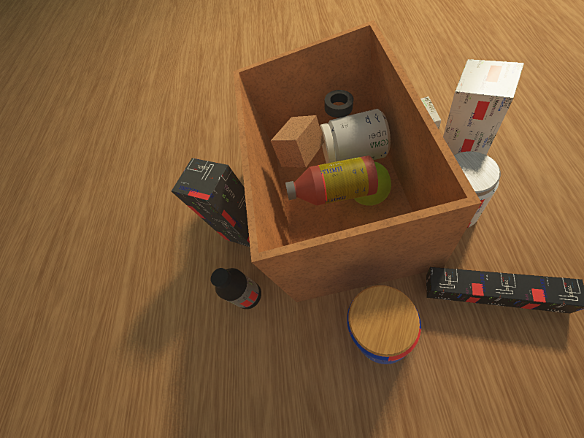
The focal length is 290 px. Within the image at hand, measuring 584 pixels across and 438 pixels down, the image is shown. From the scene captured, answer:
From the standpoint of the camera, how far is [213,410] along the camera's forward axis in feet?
1.599

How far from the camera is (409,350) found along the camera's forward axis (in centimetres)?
34.2

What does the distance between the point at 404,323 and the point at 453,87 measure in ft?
1.911

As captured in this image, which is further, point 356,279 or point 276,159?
point 276,159

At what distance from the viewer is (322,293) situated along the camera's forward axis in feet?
1.684

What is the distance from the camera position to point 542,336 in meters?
0.420

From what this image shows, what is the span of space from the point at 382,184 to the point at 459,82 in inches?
7.27

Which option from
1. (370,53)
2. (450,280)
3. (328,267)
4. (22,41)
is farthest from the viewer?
(22,41)

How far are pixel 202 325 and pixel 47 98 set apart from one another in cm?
122.5

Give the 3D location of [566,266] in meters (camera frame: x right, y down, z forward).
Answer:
(0.423, 0.073, 0.453)

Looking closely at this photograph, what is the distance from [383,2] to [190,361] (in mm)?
1084

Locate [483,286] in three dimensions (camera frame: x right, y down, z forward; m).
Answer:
(0.279, 0.098, 0.427)

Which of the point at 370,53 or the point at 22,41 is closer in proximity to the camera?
the point at 370,53

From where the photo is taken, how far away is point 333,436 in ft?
1.409

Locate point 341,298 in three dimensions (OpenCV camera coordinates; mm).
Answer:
(87, 140, 518)

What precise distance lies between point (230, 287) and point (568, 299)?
476 millimetres

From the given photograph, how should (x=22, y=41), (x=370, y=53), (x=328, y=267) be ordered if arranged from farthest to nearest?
(x=22, y=41), (x=370, y=53), (x=328, y=267)

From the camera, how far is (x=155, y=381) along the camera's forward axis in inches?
21.06

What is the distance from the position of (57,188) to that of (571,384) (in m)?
1.221

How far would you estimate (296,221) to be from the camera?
0.610 m

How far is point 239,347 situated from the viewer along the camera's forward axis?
52.4 cm

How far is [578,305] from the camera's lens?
0.388 m
